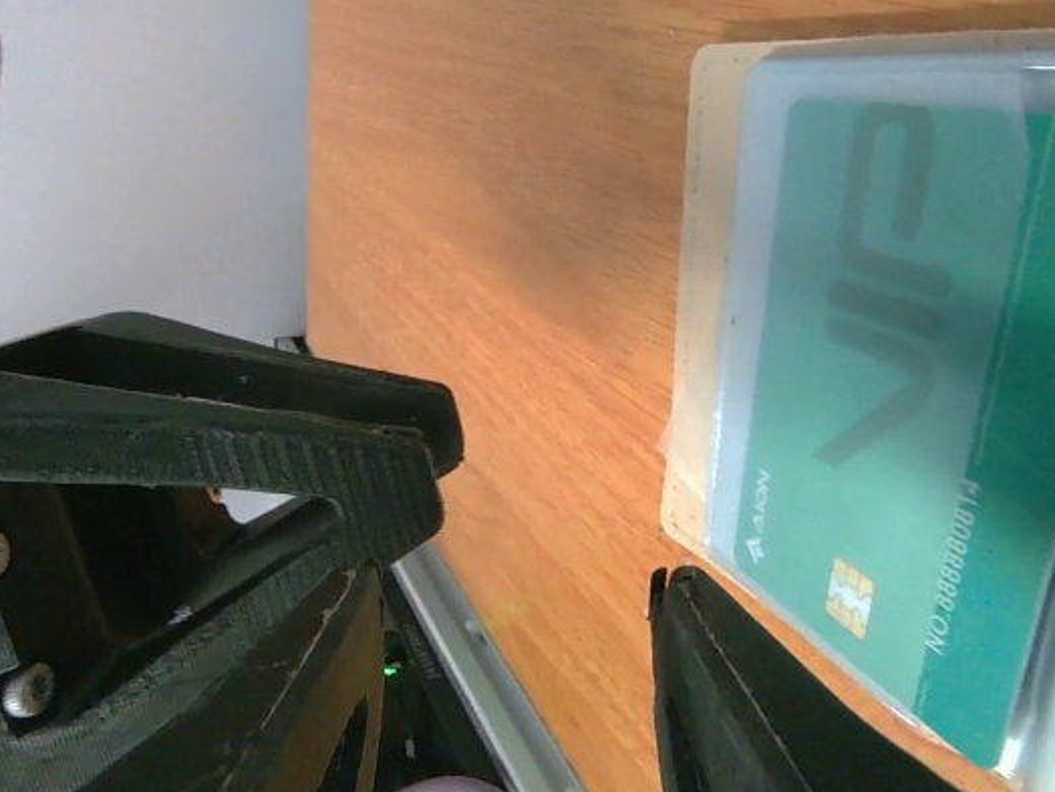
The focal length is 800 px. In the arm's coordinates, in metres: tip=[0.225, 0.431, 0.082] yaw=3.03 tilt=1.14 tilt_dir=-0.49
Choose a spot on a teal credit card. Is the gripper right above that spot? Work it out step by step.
Teal credit card: at (927, 331)
Spot straight below the gripper: (872, 525)
Offset right in the image: about 0.009 m
Offset up in the image: about 0.031 m
Image right, in the arm's axes = (cos(yaw), sin(yaw)) = (cos(3.03), sin(3.03)) = (-0.994, 0.111)
Image up, in the arm's axes = (-sin(yaw), cos(yaw)) = (-0.111, -0.994)
Move = offset right * image right + offset up * image up = 0.009 * (-0.994, 0.111) + 0.031 * (-0.111, -0.994) = (-0.012, -0.030) m
Goal = tip + move = (0.225, 0.431) + (-0.012, -0.030) = (0.213, 0.401) m
Distance to move = sqrt((-0.012)^2 + (-0.030)^2) = 0.032 m
Lined up (within 0.02 m)? 0.032 >= 0.02, so no
